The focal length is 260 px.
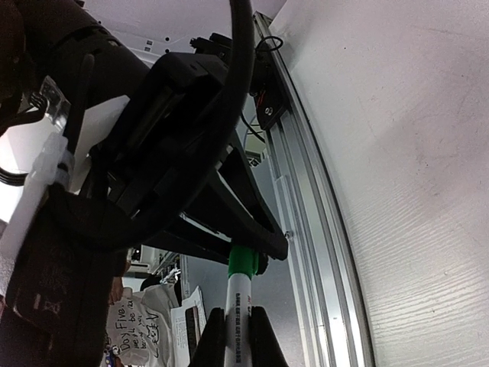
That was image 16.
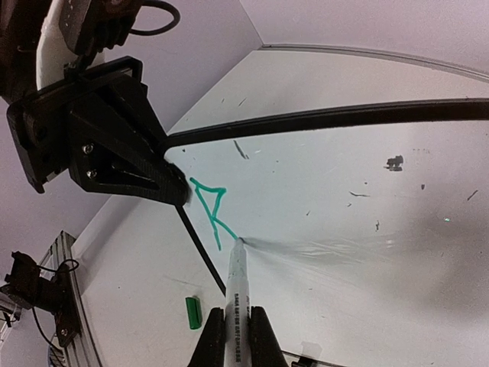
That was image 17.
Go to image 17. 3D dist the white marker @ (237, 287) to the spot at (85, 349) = 16.3 inches.
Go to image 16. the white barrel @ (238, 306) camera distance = 3.6 inches.
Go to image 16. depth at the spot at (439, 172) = 7.1 inches.
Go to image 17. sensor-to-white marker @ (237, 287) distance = 4.1 inches.
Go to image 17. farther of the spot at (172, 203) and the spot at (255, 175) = The spot at (172, 203).
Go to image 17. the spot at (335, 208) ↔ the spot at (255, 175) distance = 1.4 inches.
